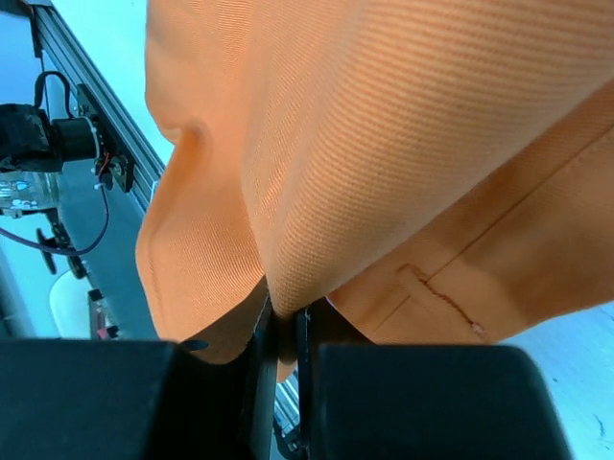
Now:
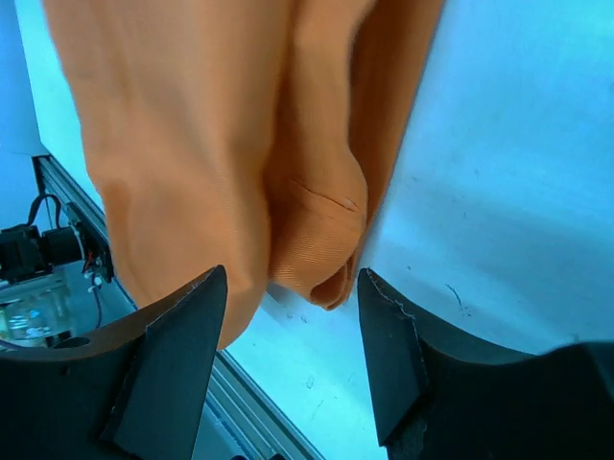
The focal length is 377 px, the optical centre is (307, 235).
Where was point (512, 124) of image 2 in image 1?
out of view
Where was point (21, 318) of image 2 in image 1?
[5, 187]
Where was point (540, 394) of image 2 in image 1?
on the gripper
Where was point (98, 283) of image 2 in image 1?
[109, 185]
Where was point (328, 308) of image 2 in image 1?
hidden
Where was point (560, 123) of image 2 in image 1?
out of view
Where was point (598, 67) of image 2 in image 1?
out of view
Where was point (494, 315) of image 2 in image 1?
out of view
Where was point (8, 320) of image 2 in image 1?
out of view
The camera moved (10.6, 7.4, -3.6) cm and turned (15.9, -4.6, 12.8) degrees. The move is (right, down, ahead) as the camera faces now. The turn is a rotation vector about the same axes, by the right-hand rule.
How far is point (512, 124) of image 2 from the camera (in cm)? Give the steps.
Same point in image 1: out of view, so can't triangulate
Estimated depth ≈ 14.1 cm
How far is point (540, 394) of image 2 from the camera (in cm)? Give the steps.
Same point in image 1: it moves with the camera, so can't triangulate
Estimated depth ≈ 4.3 cm
